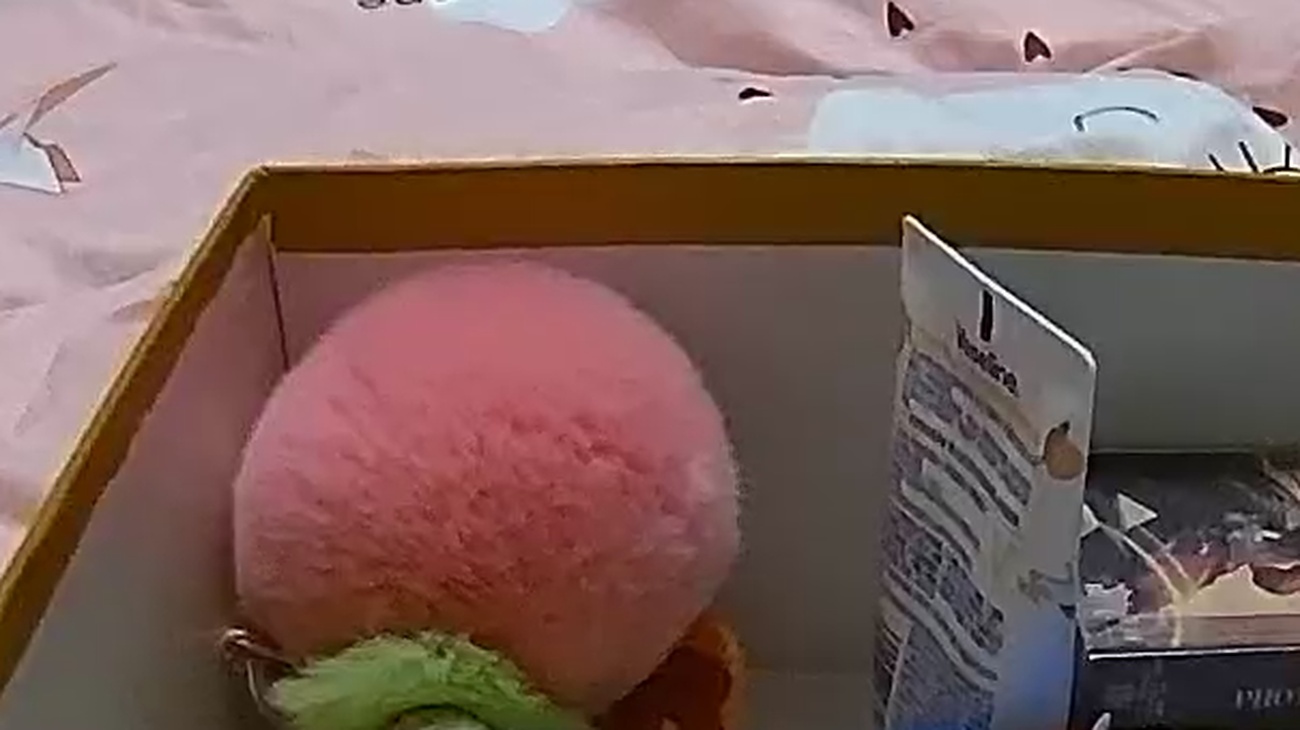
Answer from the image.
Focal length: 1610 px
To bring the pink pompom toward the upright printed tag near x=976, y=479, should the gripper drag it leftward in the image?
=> no
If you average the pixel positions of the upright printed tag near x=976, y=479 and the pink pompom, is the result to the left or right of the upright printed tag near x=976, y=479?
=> left
